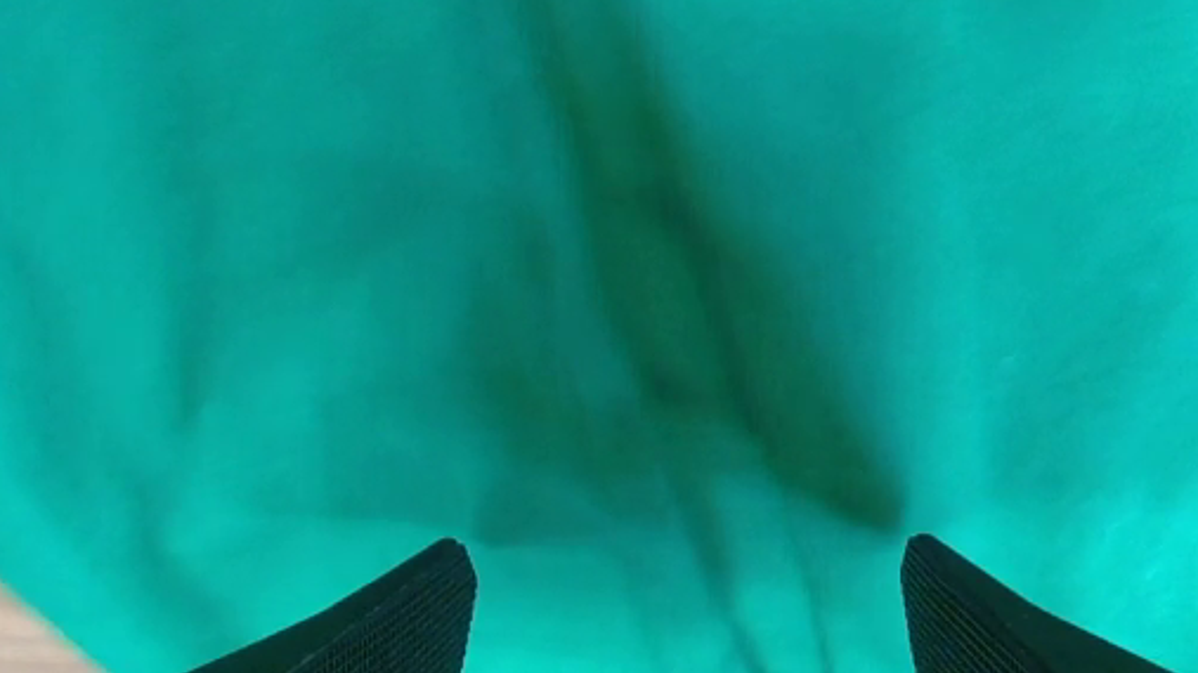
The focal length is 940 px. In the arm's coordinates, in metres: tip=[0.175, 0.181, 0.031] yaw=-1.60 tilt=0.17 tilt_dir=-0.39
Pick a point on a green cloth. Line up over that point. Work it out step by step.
Green cloth: pixel (681, 237)
Spot straight below the gripper: (679, 494)
Gap right in the image: about 0.003 m
Gap up in the image: about 0.050 m
Image right, in the arm's axes = (cos(yaw), sin(yaw)) = (cos(-1.60), sin(-1.60)) = (-0.029, -1.000)
Image up, in the arm's axes = (-sin(yaw), cos(yaw)) = (1.000, -0.029)
Move = gap right * image right + gap up * image up = 0.003 * (-0.029, -1.000) + 0.050 * (1.000, -0.029) = (0.050, -0.004) m
Goal = tip + move = (0.175, 0.181) + (0.050, -0.004) = (0.225, 0.177) m
Length of the move = sqrt(0.050^2 + (-0.004)^2) = 0.050 m
Lined up before moving (within 0.02 m)? 0.050 >= 0.02, so no
